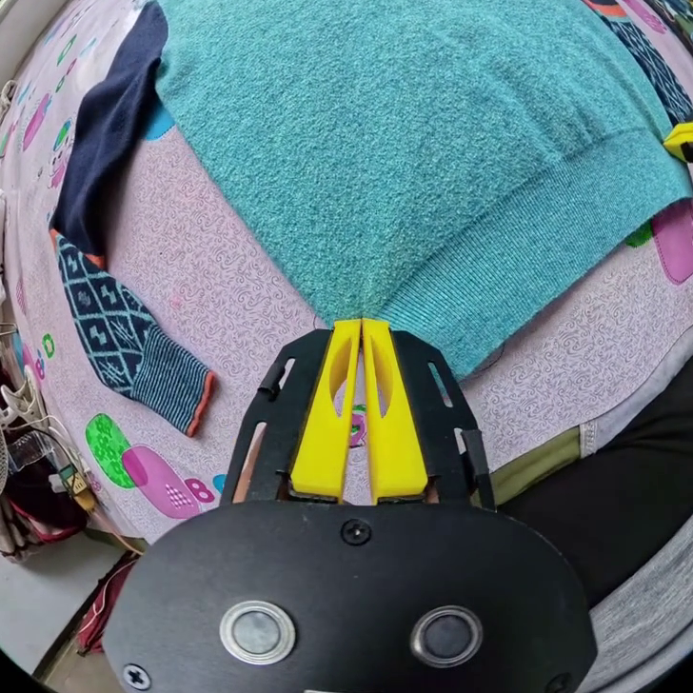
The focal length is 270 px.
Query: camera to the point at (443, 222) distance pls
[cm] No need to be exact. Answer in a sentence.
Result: The distance between the lens and the point at (443, 222) is 16 cm.
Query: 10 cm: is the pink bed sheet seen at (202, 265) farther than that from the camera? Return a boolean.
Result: true
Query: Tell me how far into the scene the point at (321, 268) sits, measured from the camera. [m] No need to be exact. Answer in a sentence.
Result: Along the camera's viewing axis, the point at (321, 268) is 0.18 m out.
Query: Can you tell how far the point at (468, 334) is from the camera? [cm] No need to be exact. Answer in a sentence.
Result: The z-distance from the camera to the point at (468, 334) is 18 cm.
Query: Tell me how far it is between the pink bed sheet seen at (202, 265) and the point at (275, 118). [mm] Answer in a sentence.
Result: The estimated distance from the point at (275, 118) to the pink bed sheet seen at (202, 265) is 137 mm.
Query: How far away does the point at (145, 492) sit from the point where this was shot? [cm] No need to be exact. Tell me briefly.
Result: The depth of the point at (145, 492) is 34 cm.
